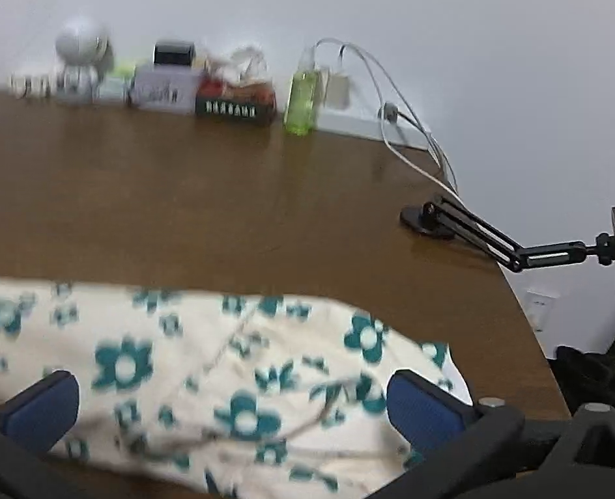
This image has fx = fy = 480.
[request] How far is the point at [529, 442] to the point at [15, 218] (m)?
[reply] 0.419 metres
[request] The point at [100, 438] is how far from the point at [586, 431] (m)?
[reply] 0.198 metres
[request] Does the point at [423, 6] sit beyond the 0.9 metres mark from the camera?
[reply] no
